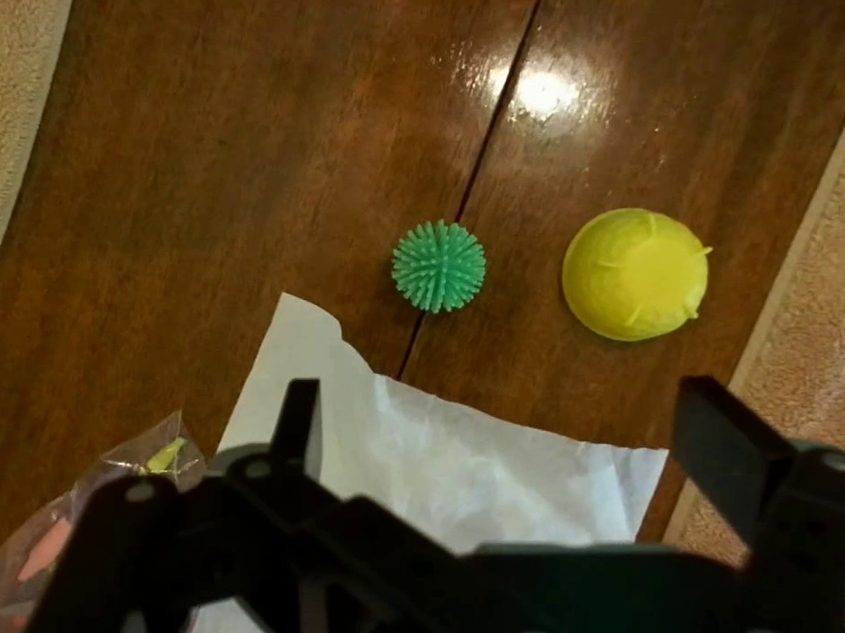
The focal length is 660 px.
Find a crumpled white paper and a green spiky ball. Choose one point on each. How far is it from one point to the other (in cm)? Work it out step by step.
Crumpled white paper: at (464, 462), depth ≈ 26.9 cm
Green spiky ball: at (439, 267), depth ≈ 26.2 cm
Offset in the image plane ≈ 7.9 cm
Depth offset = 26.9 - 26.2 = 0.7 cm
Total distance = √(offset in the image plane² + depth offset²) = √(7.9² + 0.7²) = 7.9 cm
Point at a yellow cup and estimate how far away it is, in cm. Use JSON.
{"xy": [636, 275], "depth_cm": 25.7}
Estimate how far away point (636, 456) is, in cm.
27.6
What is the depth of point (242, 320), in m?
0.298
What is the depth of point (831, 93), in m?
0.285
